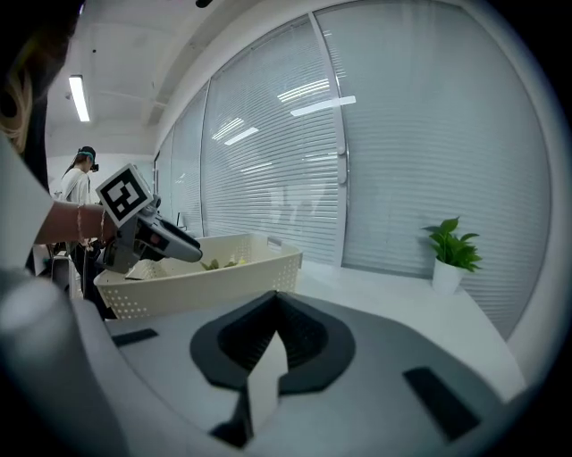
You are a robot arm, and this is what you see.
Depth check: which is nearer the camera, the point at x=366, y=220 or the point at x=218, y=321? point at x=218, y=321
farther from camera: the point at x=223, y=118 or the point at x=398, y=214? point at x=223, y=118
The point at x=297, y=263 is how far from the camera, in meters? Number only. 0.251
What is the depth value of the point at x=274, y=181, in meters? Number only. 0.618
